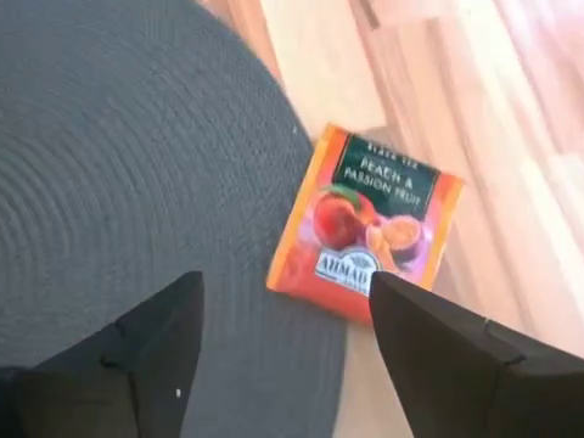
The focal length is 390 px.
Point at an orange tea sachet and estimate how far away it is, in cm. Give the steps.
Location: (369, 223)
Edge pixels: (337, 312), (398, 152)
Size in the image = √((398 − 337)² + (312 − 152)²) = 171 px
True size ≈ 7.4 cm
Distance from the camera = focal length × true size / size in the image = 390 × 7.4 / 171 = 16.9 cm
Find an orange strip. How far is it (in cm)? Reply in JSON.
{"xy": [333, 133], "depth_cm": 17.2}
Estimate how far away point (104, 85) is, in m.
0.183
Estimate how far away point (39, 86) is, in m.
0.183
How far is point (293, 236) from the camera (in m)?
0.158
